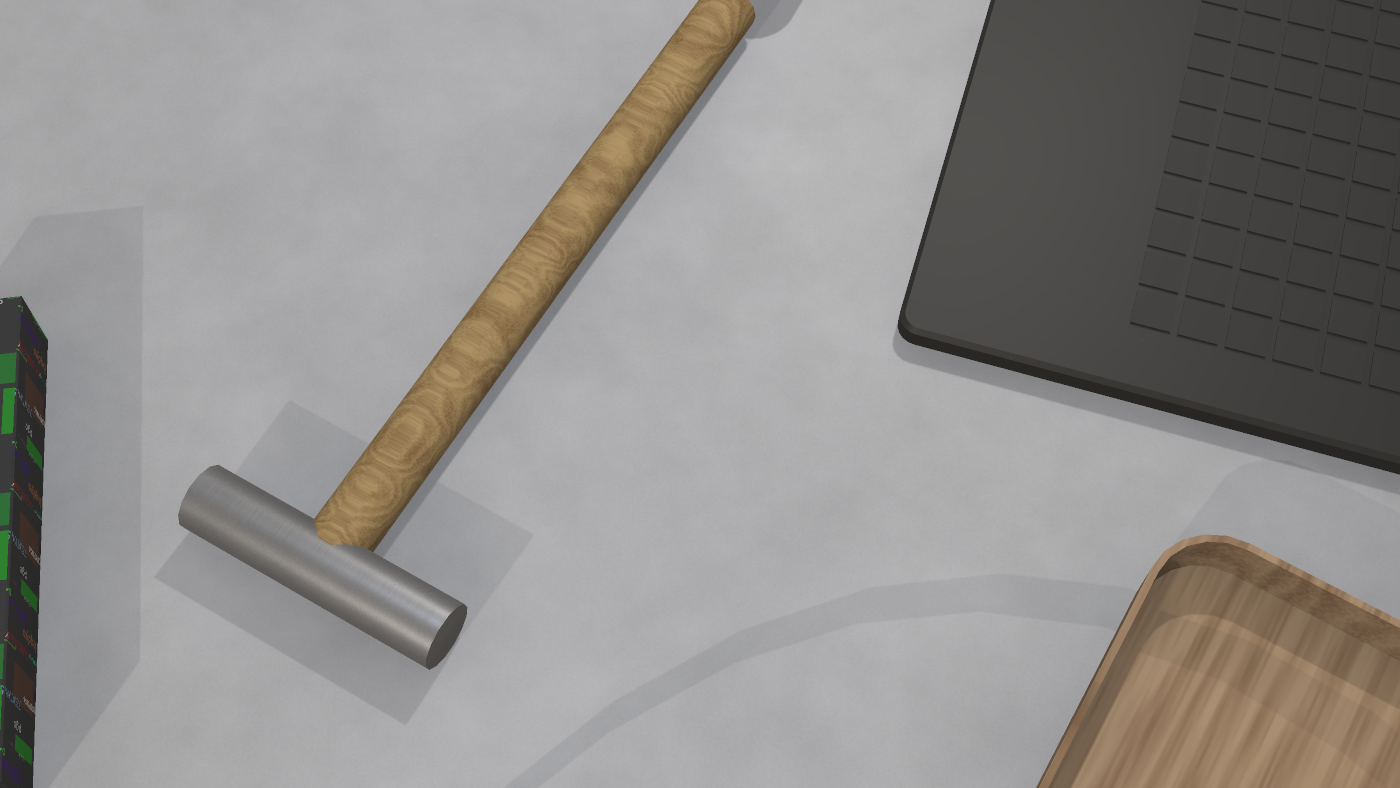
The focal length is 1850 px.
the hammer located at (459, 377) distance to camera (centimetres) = 71
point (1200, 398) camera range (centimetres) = 72
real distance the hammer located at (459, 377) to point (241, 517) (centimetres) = 10
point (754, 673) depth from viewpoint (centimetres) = 68
